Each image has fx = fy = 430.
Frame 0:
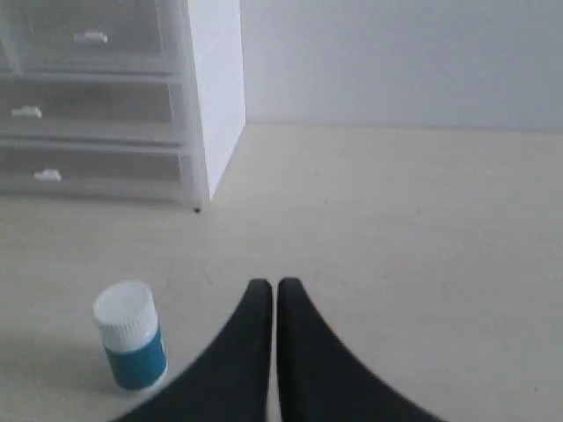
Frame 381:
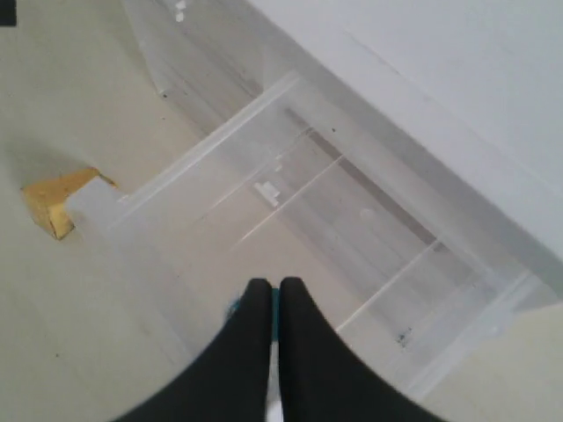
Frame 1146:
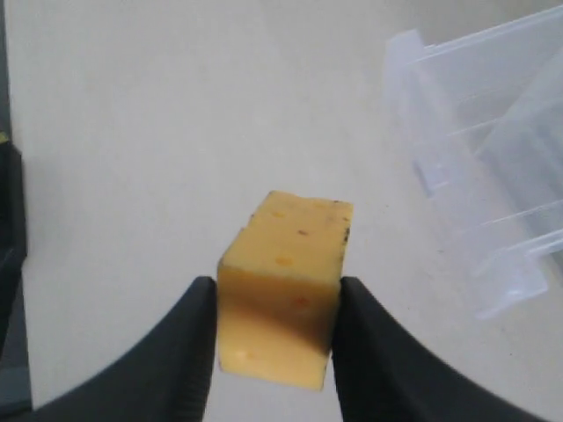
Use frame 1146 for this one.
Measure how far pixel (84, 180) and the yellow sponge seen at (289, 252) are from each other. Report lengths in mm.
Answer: 377
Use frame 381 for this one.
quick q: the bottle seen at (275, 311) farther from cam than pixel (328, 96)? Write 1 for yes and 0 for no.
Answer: 0
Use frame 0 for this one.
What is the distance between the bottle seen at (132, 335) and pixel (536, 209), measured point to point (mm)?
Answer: 429
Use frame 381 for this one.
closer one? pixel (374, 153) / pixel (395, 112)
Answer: pixel (395, 112)
